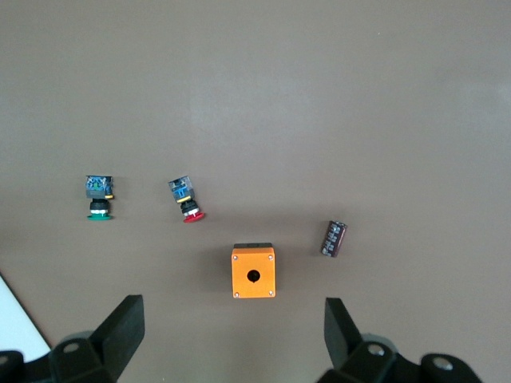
the orange box located at (252, 259) distance (gripper tips)	0.356m
